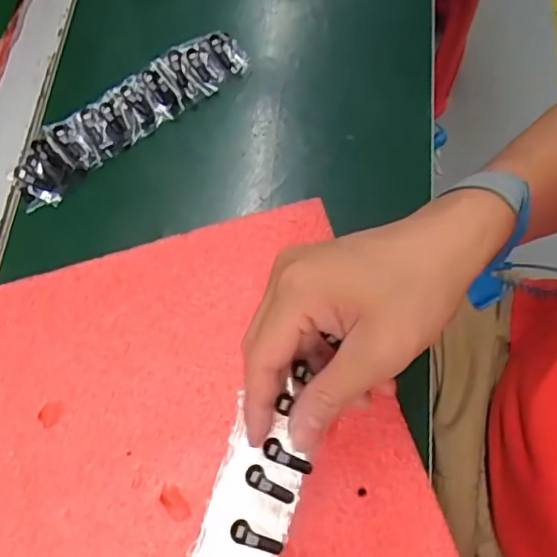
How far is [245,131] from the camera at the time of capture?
428mm

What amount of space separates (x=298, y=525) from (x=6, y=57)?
0.405m

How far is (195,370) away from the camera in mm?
353

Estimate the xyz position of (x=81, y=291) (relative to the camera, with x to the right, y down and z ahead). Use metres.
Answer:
(-0.132, 0.009, 0.369)

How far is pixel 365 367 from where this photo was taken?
26.3 cm

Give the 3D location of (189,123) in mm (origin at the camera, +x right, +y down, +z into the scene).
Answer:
(-69, -120, 430)

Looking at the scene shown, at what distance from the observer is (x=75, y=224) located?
0.405 m

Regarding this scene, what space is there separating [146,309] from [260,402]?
126 mm

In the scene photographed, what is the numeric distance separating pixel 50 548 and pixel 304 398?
176 mm

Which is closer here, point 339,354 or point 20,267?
point 339,354

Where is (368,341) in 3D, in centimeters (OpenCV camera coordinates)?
(4.2, 3.0, 26.0)

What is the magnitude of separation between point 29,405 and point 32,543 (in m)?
0.080

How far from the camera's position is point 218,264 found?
0.380 meters

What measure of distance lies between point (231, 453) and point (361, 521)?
8.7cm

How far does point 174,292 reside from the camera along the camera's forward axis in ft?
1.215

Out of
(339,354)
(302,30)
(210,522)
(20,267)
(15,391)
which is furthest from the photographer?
(302,30)

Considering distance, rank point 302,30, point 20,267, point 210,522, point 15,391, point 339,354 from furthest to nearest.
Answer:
point 302,30
point 20,267
point 15,391
point 210,522
point 339,354

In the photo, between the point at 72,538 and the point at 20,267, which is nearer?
the point at 72,538

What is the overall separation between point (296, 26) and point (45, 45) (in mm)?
203

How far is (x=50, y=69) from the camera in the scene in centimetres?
44.2

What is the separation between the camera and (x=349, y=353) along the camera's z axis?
0.264 meters

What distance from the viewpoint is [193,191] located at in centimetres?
42.0

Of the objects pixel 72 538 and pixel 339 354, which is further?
pixel 72 538
